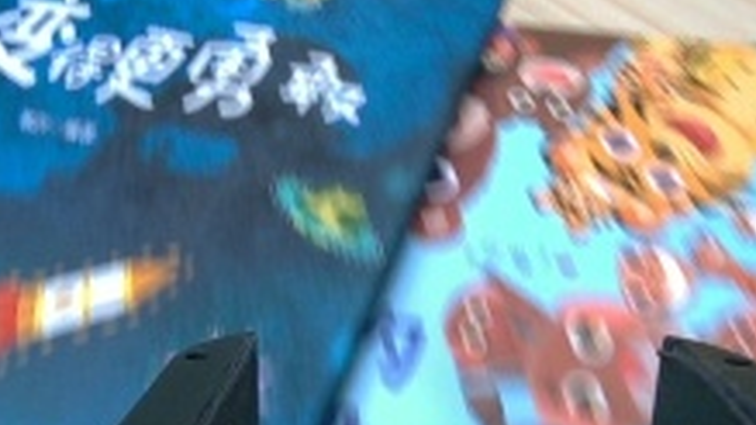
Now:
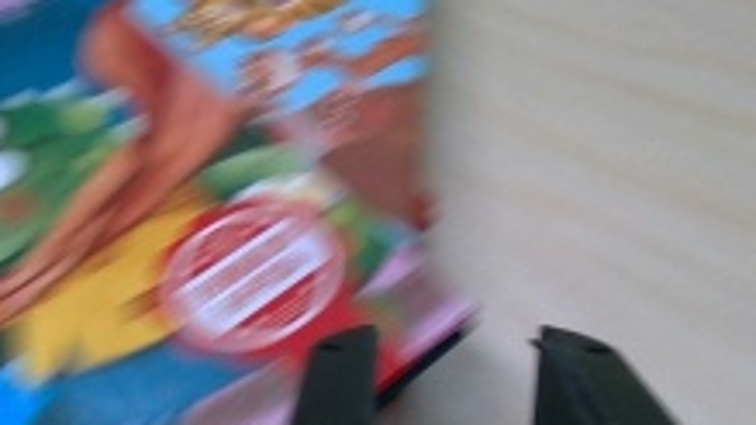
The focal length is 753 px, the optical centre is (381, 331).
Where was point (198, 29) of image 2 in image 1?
[568, 211]
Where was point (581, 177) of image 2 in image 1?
out of view
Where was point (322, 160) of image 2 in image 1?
hidden
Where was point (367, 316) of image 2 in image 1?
out of view
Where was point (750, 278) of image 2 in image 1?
out of view
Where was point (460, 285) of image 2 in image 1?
out of view
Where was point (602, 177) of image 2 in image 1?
out of view
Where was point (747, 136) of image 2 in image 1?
out of view
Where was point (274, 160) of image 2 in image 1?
hidden
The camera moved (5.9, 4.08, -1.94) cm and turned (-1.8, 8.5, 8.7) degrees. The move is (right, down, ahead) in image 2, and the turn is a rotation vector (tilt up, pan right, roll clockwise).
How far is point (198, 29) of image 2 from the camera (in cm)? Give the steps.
Same point in image 1: (568, 211)
Lens distortion: small
Corrected for the turn = (568, 211) rotated by (1.8, -8.5, -8.7) degrees = (432, 172)
Parallax in x = 432 − 198 = 234 px
Pixels from centre = 432 − 381 = 51 px
Depth = (focal length × move right − pixels from centre × move ahead) ÷ parallax = (753 × 5.9 − 51 × (-1.94)) ÷ 234 = (4442.7 − (-98.94)) ÷ 234 = 4541.64 ÷ 234 = 19.4 cm
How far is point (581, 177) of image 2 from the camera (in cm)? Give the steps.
Same point in image 1: out of view, so can't triangulate
Estimated depth ≈ 20.0 cm
